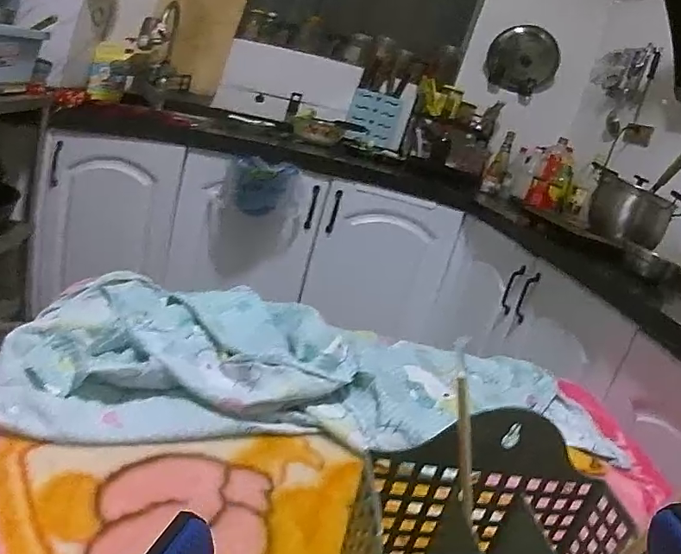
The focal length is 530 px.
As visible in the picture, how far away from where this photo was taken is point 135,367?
0.460 meters

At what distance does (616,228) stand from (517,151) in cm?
83.5

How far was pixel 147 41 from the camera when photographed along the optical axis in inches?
56.98

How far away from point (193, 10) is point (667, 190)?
171.3cm

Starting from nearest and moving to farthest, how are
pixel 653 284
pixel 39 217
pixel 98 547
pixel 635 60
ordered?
1. pixel 98 547
2. pixel 653 284
3. pixel 39 217
4. pixel 635 60

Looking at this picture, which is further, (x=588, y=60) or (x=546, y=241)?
(x=588, y=60)

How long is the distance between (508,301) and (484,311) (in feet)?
0.383

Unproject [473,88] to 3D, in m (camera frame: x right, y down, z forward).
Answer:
(0.490, -0.755, 1.961)

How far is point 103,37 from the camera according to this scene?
1693 millimetres

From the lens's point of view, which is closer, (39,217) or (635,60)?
(39,217)

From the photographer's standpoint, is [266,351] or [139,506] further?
[266,351]

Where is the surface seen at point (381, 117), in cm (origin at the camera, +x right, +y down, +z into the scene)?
(13.9, -60.2, 193.5)

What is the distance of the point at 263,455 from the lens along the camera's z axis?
17.49 inches

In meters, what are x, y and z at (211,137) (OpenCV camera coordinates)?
(-0.352, -0.380, 1.378)

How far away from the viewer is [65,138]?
1309 millimetres

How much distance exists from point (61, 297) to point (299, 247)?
0.941 m

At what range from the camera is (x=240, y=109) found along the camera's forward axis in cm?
188.3

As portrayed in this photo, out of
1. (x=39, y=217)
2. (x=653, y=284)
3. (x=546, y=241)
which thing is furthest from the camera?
(x=39, y=217)

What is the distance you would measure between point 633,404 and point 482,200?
92.4 centimetres

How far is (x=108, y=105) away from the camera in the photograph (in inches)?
53.20

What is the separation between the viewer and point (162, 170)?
4.539ft

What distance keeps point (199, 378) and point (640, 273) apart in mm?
882

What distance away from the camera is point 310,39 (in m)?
1.878
